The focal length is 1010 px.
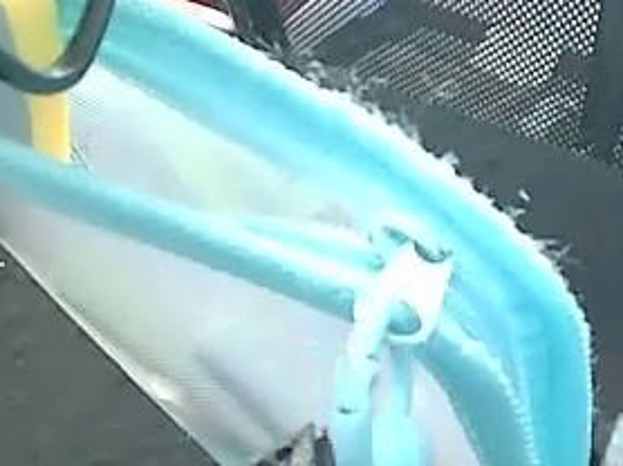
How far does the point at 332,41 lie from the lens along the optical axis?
60.6cm

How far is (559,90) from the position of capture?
0.542 metres

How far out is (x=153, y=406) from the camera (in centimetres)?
35.0

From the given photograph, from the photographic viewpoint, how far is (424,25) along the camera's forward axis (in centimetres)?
56.9

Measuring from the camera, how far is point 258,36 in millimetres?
624

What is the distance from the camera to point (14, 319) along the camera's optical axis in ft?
1.282

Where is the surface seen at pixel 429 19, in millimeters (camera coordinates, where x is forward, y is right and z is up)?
(565, 65, 119)

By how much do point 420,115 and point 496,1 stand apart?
0.252ft

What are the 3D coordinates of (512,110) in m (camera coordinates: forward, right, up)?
(0.565, 0.112, 0.069)

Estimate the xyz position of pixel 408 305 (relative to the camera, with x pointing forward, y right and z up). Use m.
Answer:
(0.128, 0.012, -0.009)

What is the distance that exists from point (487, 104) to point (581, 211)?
14.5 centimetres

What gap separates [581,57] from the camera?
0.522 metres

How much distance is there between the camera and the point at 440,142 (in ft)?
1.612

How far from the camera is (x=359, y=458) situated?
124mm
